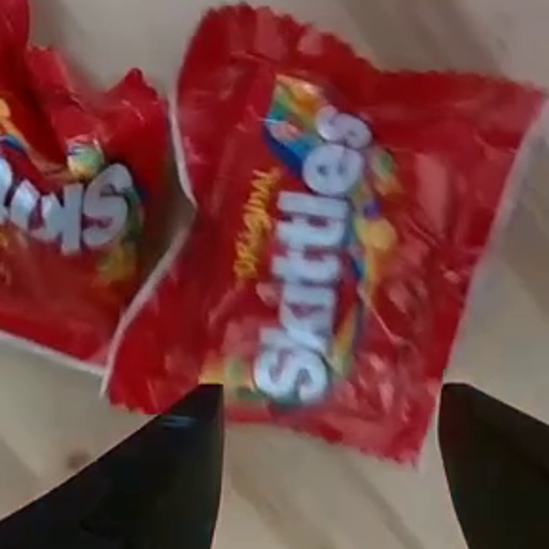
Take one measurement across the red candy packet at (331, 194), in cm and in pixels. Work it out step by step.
Real size ~ 7.2 cm
Edge pixels: (265, 421), (369, 65)
Size in the image = sqrt((369 - 265)**2 + (421 - 65)**2) = 371 px
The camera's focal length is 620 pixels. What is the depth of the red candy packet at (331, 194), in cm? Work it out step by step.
Distance from the camera = focal length * real size / size in the image = 620 * 7.2 / 371 = 12.0 cm
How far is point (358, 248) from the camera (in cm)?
11.6
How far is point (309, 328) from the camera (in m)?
0.117
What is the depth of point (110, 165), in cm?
10.6
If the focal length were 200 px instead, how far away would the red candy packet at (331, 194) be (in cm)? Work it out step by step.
Distance from the camera = focal length * real size / size in the image = 200 * 7.2 / 371 = 3.9 cm
